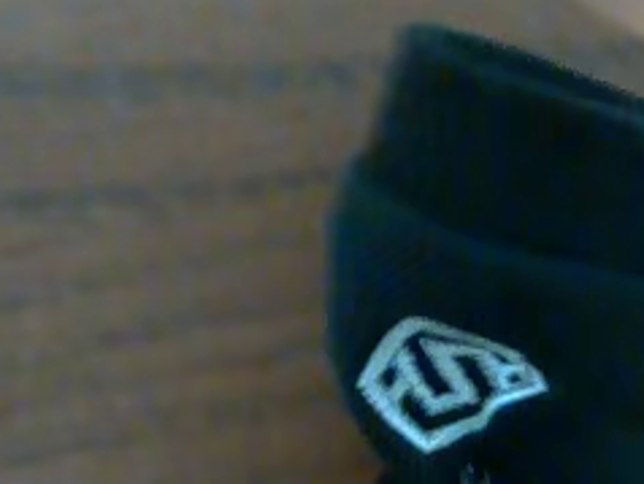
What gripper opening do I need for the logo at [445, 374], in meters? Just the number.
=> 0.014
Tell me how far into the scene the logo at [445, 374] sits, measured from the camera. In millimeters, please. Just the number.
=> 96
